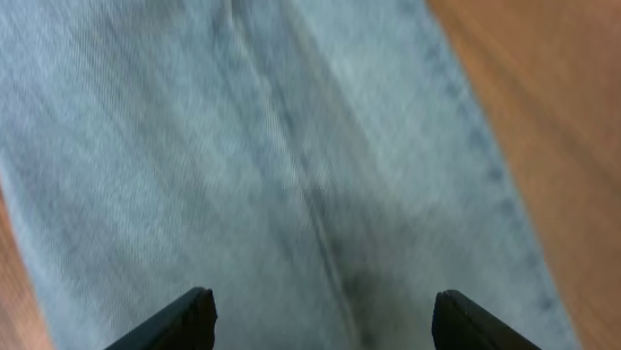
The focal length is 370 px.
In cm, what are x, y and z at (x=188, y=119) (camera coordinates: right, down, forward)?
(-6.6, -3.0, 20.1)

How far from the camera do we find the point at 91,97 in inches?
7.81

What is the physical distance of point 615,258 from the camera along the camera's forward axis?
180 mm

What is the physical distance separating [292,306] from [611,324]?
157mm

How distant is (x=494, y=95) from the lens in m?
0.202

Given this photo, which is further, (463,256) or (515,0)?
(515,0)

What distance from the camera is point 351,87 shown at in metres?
0.205

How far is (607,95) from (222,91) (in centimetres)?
21.7

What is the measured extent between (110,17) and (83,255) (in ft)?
0.427

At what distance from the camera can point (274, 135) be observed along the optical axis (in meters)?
0.200

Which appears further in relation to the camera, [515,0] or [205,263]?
[515,0]

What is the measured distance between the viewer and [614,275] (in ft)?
0.586

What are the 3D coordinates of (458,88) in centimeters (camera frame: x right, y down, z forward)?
(8.3, -4.8, 20.3)

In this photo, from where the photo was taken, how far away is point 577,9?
0.212 m

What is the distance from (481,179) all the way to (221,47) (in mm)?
162

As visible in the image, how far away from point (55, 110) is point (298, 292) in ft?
0.520

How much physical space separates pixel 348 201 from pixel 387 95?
0.063m

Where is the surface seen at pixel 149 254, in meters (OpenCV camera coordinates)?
(-0.080, 0.040, 0.186)

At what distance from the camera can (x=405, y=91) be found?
20.4 cm

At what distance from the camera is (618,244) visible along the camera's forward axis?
0.182 meters
